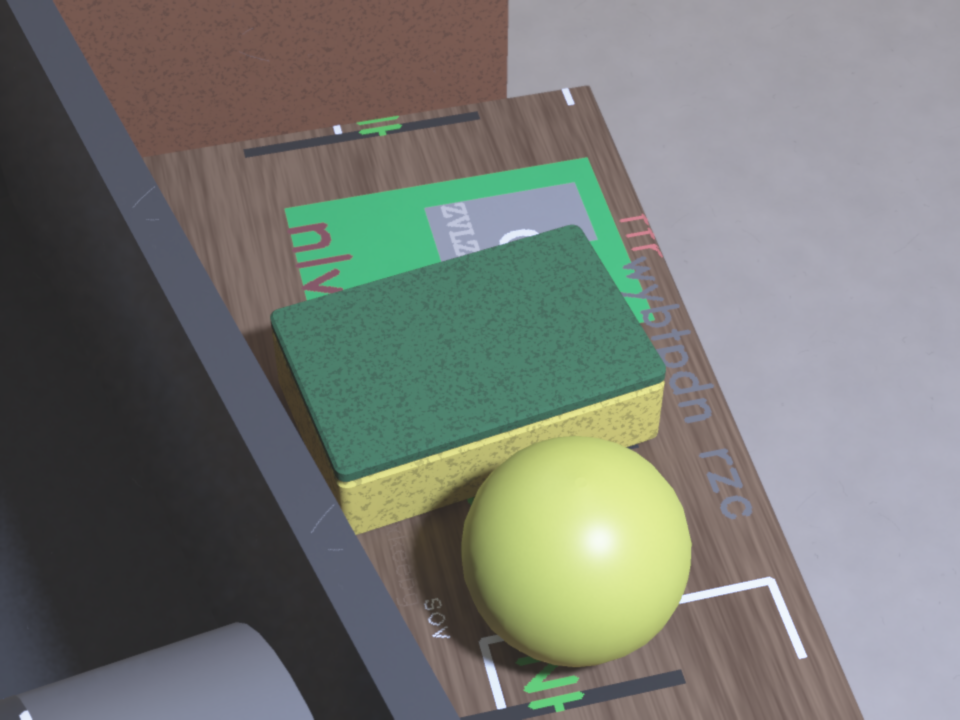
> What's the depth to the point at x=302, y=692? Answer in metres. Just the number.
0.411
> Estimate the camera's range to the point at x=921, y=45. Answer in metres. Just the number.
1.993
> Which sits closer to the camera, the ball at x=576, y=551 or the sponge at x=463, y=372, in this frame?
ball
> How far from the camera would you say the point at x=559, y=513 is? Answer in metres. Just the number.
0.474
